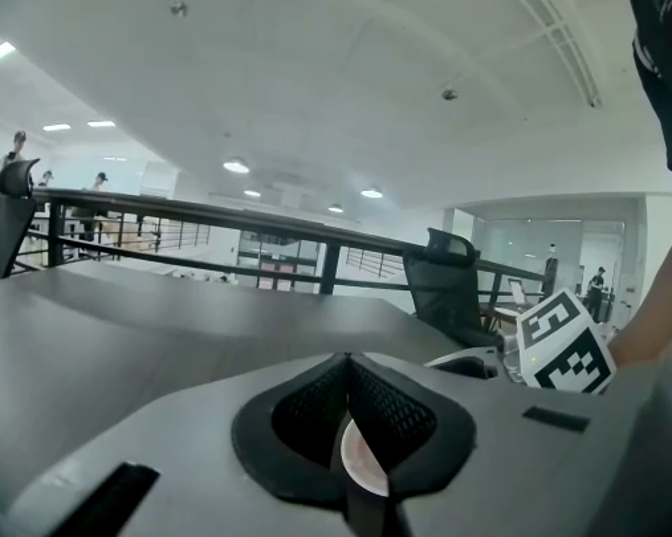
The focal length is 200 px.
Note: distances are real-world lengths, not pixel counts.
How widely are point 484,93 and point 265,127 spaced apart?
4.292 meters

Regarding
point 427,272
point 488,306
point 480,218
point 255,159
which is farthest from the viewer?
point 255,159

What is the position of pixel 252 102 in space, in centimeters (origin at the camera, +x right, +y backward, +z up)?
(-166.2, -300.1, 317.9)

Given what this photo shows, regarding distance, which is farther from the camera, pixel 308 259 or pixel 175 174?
pixel 308 259

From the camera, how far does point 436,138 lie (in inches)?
132.33

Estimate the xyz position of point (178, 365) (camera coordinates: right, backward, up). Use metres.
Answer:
(-0.230, -0.238, -0.144)

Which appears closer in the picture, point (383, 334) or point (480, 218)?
point (383, 334)

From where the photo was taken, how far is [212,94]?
8.747ft

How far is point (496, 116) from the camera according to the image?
2.232 meters

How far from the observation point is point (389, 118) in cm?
312.9

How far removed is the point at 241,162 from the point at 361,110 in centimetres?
252.4

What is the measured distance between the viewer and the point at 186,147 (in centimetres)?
379.3

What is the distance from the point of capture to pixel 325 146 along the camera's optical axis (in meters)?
4.414

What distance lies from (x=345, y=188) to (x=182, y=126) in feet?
16.569

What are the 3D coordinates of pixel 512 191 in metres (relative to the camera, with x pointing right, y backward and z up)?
(2.988, -2.550, 1.264)

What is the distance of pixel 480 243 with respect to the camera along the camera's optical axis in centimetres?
472.2

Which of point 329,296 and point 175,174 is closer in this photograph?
point 329,296

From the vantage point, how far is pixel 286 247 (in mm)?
7733

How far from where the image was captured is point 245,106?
3.101 metres

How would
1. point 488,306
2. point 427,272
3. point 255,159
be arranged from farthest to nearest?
1. point 255,159
2. point 488,306
3. point 427,272

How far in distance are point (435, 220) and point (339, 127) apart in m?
3.041

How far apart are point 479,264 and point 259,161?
19.937ft

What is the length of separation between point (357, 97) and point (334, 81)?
496 millimetres
